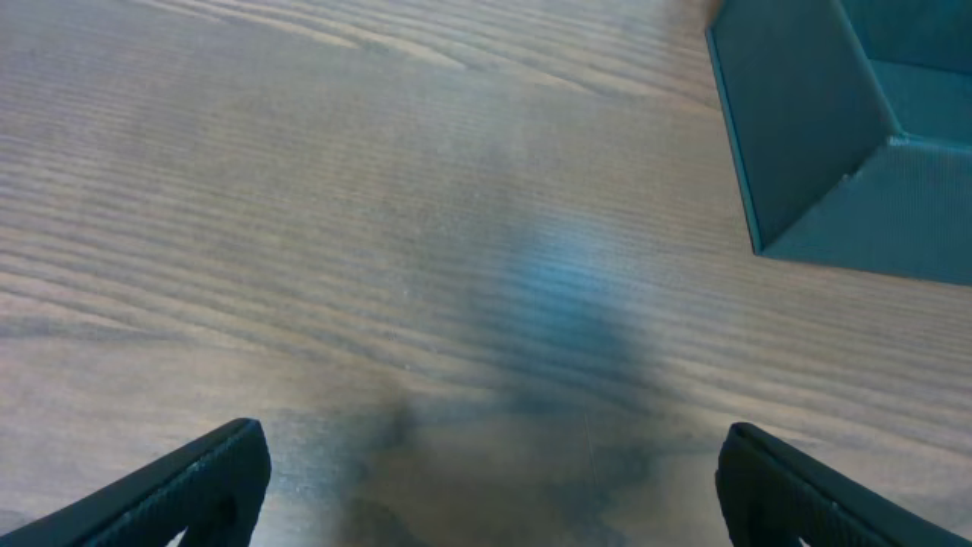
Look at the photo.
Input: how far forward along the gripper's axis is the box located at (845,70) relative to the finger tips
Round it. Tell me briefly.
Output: Around 14 cm to go.
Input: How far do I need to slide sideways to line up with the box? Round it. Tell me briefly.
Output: That's 14 cm to the right.
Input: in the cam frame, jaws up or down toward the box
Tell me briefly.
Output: I'd say up.
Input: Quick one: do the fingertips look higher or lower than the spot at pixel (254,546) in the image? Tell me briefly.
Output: The fingertips are higher in the image.
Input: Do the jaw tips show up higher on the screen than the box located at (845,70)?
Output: No.
